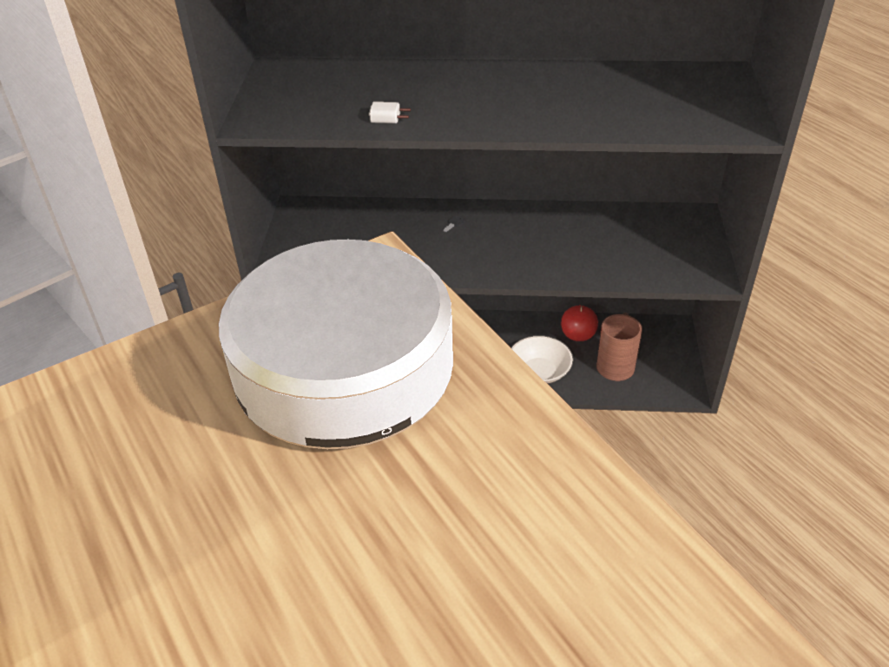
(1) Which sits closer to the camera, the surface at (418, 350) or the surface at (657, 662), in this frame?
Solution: The surface at (657, 662)
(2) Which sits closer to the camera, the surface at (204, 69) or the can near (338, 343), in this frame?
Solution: The can near (338, 343)
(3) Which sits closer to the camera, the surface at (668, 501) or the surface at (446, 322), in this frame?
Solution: The surface at (446, 322)
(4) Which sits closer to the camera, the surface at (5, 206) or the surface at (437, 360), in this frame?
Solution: The surface at (437, 360)
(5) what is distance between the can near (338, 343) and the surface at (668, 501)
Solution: 113.9 cm
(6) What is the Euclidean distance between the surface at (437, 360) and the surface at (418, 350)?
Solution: 1.1 cm
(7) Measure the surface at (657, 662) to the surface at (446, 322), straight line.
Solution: 13.1 cm
